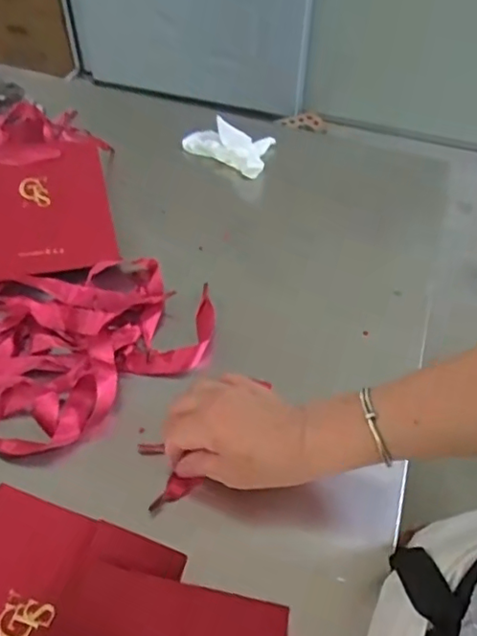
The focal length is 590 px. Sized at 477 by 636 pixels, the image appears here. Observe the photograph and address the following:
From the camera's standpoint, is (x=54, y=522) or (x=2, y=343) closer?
(x=54, y=522)

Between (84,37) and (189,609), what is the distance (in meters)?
2.270

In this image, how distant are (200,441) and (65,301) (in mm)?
225

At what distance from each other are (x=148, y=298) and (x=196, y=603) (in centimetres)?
27.7

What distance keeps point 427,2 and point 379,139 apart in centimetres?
194.7

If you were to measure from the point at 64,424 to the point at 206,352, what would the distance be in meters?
0.137

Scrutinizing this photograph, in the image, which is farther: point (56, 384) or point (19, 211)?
point (19, 211)

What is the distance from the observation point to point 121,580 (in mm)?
391

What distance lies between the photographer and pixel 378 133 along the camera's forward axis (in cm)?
220.4

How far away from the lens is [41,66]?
2.306 m

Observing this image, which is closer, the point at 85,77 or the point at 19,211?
the point at 19,211

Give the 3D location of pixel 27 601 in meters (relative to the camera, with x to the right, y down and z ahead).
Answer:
(-0.132, 0.178, 0.379)

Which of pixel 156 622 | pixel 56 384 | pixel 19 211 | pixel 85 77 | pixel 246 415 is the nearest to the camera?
pixel 156 622

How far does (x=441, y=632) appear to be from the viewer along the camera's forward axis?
31.5 centimetres

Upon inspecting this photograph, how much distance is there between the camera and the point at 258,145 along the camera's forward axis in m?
0.708

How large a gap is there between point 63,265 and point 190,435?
24.8 cm

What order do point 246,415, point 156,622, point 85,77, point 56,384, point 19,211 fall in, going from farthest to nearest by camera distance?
point 85,77, point 19,211, point 56,384, point 246,415, point 156,622

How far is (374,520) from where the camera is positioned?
0.663 metres

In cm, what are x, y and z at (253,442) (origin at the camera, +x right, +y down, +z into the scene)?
(1.1, 8.7, 41.7)

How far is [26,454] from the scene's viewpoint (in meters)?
0.480

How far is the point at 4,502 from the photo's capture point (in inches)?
15.96

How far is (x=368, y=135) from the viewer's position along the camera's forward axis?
2179mm

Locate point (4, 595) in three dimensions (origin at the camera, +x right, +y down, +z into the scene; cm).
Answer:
(-14.7, 17.5, 38.2)
